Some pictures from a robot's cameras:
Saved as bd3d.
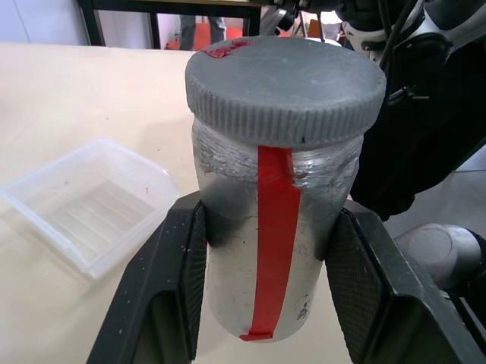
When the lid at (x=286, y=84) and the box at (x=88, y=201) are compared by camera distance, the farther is the box.
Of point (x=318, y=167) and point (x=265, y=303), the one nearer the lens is point (x=318, y=167).
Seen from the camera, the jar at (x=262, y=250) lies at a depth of 0.078 meters.
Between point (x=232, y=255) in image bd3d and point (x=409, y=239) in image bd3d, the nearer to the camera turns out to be point (x=232, y=255) in image bd3d.
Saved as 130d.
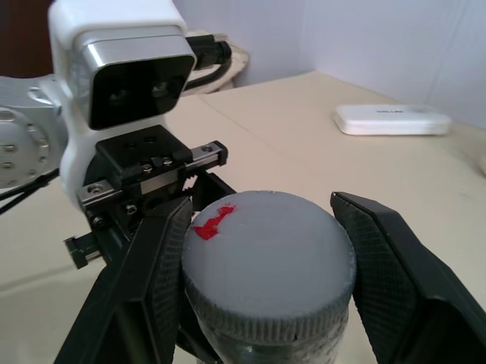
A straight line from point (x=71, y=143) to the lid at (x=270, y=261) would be 0.122 meters long.
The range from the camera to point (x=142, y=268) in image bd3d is 0.064 meters.
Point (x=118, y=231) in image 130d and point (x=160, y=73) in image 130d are 0.074 meters apart.
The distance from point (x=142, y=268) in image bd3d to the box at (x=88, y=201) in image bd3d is 0.260 meters.
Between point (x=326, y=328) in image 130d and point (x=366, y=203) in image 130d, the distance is 0.035 meters.
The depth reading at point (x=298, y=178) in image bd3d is 0.066 meters.
